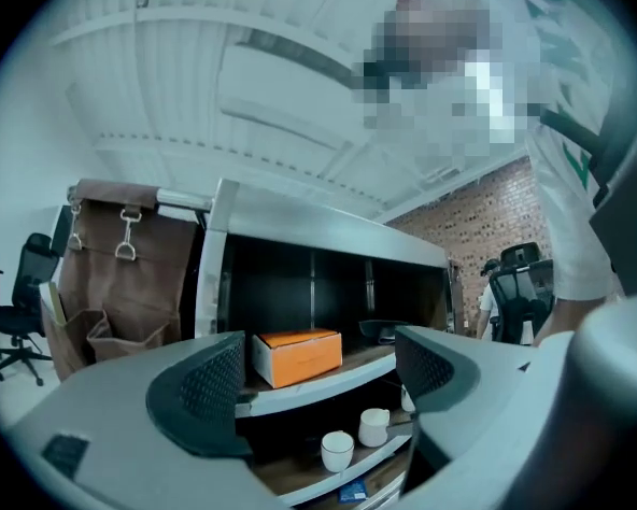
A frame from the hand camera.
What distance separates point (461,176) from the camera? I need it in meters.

2.17 m.

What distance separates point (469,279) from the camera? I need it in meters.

1.98 m.

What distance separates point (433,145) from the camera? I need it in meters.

1.88 m.

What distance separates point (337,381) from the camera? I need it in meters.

0.26 m.

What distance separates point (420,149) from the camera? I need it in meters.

1.99 m.

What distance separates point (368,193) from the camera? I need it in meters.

3.41 m.

